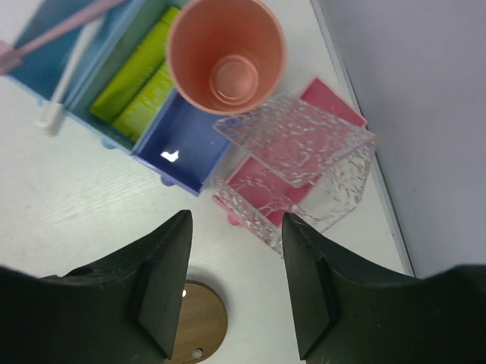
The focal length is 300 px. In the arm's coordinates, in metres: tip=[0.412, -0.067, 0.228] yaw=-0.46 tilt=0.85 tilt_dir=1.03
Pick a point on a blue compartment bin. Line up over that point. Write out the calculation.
Blue compartment bin: pixel (182, 152)
Going straight down, the gripper lands at: (225, 198)
Error right in the image ≈ -0.049 m
Error up in the image ≈ 0.049 m
Image right, in the arm's axes = (cos(yaw), sin(yaw)) = (cos(-0.46), sin(-0.46)) = (0.896, -0.444)
Image up, in the arm's axes = (-sin(yaw), cos(yaw)) = (0.444, 0.896)
Move = error right · image right + error up · image up = -0.049 · (0.896, -0.444) + 0.049 · (0.444, 0.896) = (-0.022, 0.066) m
New position = tip + move = (0.412, -0.067) + (-0.022, 0.066) = (0.390, -0.001) m
Distance to move = √((-0.022)² + 0.066²) = 0.070 m
Lined up already (within 0.02 m)? 0.070 ≥ 0.02, so no
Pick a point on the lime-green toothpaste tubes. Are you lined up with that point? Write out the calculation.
Lime-green toothpaste tubes: pixel (140, 76)
Going straight down, the gripper lands at: (225, 198)
Error right in the image ≈ -0.093 m
Error up in the image ≈ 0.130 m
Image right, in the arm's axes = (cos(yaw), sin(yaw)) = (cos(-0.46), sin(-0.46)) = (0.896, -0.444)
Image up, in the arm's axes = (-sin(yaw), cos(yaw)) = (0.444, 0.896)
Move = error right · image right + error up · image up = -0.093 · (0.896, -0.444) + 0.130 · (0.444, 0.896) = (-0.026, 0.158) m
New position = tip + move = (0.412, -0.067) + (-0.026, 0.158) = (0.386, 0.091) m
Distance to move = √((-0.026)² + 0.158²) = 0.160 m
Lined up (within 0.02 m)? 0.160 ≥ 0.02, so no
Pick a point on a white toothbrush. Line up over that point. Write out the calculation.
White toothbrush: pixel (67, 81)
Going straight down, the gripper lands at: (225, 198)
Error right in the image ≈ -0.153 m
Error up in the image ≈ 0.112 m
Image right, in the arm's axes = (cos(yaw), sin(yaw)) = (cos(-0.46), sin(-0.46)) = (0.896, -0.444)
Image up, in the arm's axes = (-sin(yaw), cos(yaw)) = (0.444, 0.896)
Move = error right · image right + error up · image up = -0.153 · (0.896, -0.444) + 0.112 · (0.444, 0.896) = (-0.087, 0.168) m
New position = tip + move = (0.412, -0.067) + (-0.087, 0.168) = (0.325, 0.101) m
Distance to move = √((-0.087)² + 0.168²) = 0.189 m
Lined up already (within 0.02 m)? 0.189 ≥ 0.02, so no
